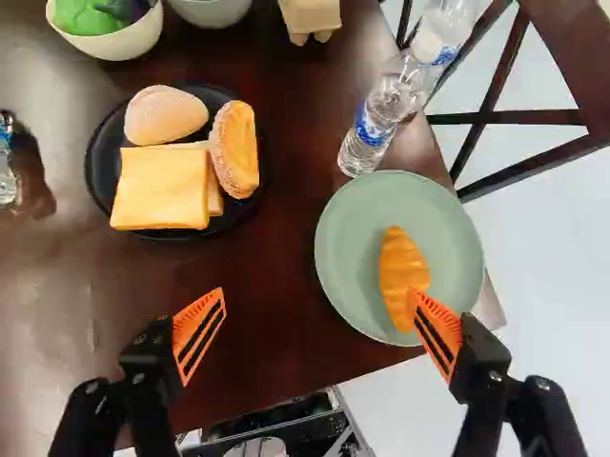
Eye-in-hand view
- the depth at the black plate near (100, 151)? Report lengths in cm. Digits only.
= 32.0
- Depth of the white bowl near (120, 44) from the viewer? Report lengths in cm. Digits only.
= 32.4
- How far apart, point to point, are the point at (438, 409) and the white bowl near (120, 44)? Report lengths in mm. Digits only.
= 1457
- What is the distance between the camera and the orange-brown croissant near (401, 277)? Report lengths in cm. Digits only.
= 29.9
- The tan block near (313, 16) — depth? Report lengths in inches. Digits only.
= 14.5
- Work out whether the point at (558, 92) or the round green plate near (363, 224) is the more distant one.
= point at (558, 92)
